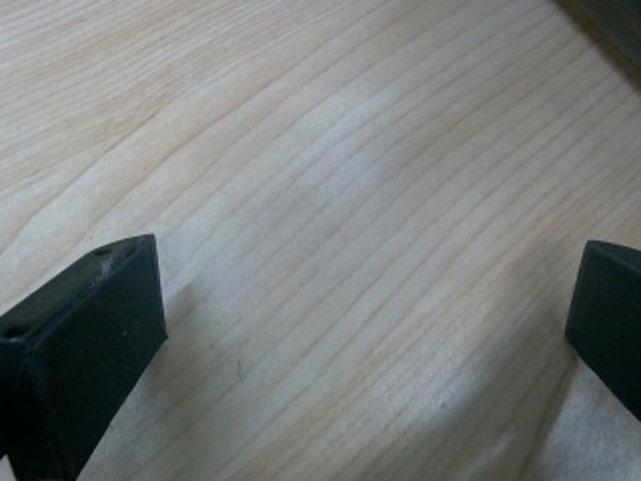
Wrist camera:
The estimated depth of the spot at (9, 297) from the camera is 4.0 in.
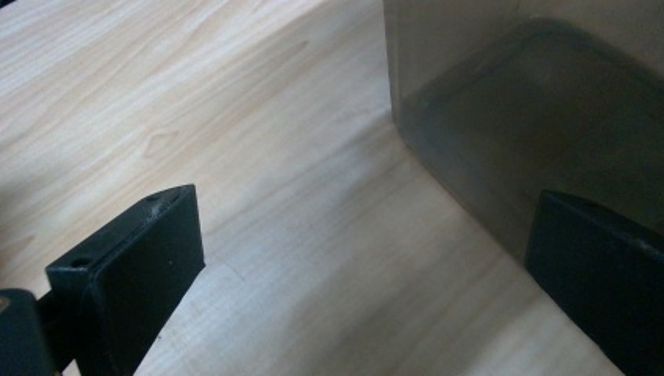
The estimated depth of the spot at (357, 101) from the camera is 7.0 in.
